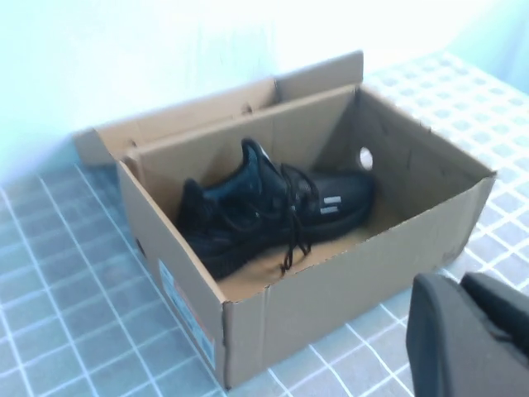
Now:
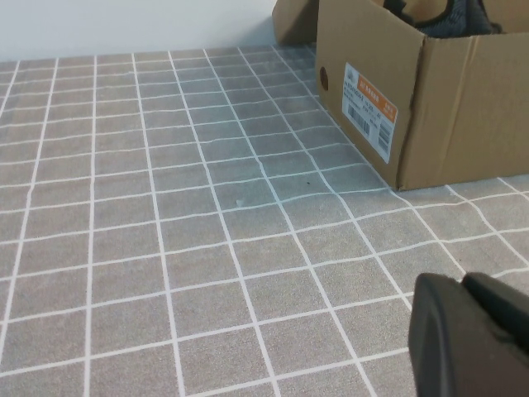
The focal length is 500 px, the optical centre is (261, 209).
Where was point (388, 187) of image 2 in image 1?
[219, 387]
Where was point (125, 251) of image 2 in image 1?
out of view
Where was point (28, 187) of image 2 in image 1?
out of view
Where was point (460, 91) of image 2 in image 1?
[264, 327]
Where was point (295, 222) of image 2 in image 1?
out of view
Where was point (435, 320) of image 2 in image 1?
on the gripper
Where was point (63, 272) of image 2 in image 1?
out of view
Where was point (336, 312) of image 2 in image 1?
out of view
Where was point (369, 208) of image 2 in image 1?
out of view
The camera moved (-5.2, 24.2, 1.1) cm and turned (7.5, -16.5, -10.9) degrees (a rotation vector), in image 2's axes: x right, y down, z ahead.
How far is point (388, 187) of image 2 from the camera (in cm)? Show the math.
Match in image 1: (219, 387)
Lens distortion: small
Corrected for the turn = (219, 387) rotated by (-7.5, 16.5, 10.9) degrees = (323, 469)
Parallax in y = 469 - 187 = 282 px
Pixels from centre = 469 - 209 = 260 px
Depth = (focal length * move down - pixels from centre * move ahead) / parallax = (500 * 24.2 - 260 * 1.1) / 282 = (12100 - 286) / 282 = 11814 / 282 = 41.9 cm
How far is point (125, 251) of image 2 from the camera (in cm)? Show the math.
Match in image 1: out of view, so can't triangulate
Depth by eye ~ 35.8 cm
